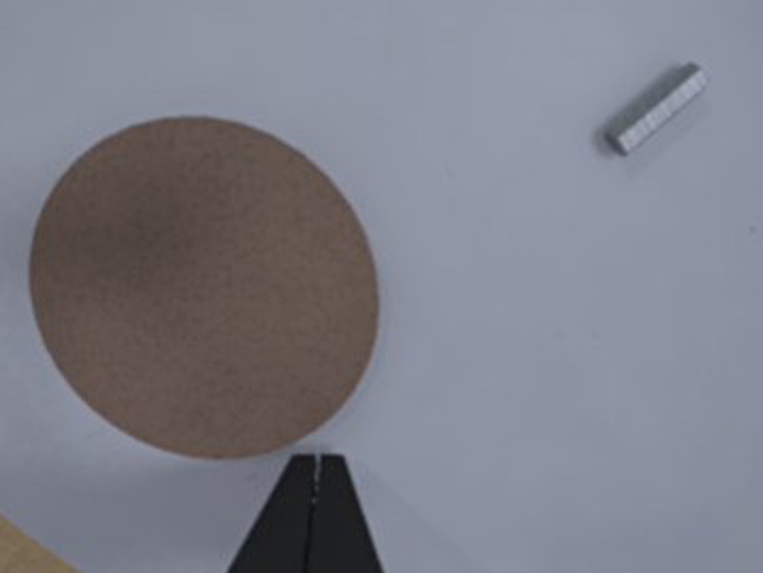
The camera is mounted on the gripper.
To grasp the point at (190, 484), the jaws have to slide left.
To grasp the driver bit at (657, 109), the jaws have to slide right.
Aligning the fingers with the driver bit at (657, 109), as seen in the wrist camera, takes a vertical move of 4.2 in up.
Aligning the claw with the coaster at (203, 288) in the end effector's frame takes 1.1 in to the left and 2.1 in up.
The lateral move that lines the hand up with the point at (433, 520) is 1.6 in to the right.
